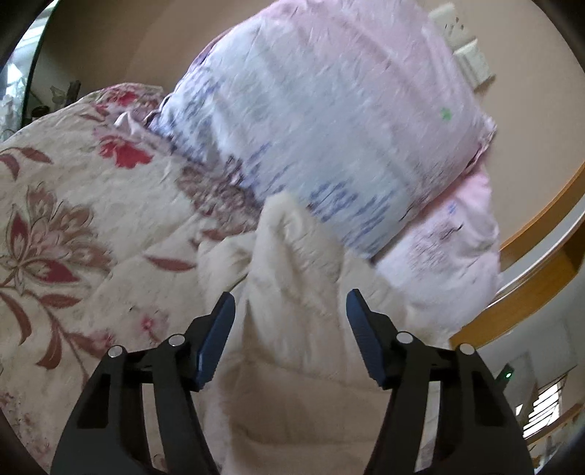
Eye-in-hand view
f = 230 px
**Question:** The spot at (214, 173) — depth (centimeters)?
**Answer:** Approx. 25.4 centimeters.

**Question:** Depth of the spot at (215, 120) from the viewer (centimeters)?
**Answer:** Approx. 21.1 centimeters.

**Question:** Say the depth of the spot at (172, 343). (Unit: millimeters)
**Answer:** Approx. 70 millimeters.

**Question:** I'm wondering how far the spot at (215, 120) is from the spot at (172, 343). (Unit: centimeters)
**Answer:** Approx. 22.2 centimeters.

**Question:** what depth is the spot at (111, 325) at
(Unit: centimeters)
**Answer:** Approx. 10.4 centimeters.

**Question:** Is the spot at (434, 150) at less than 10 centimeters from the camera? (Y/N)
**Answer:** N.

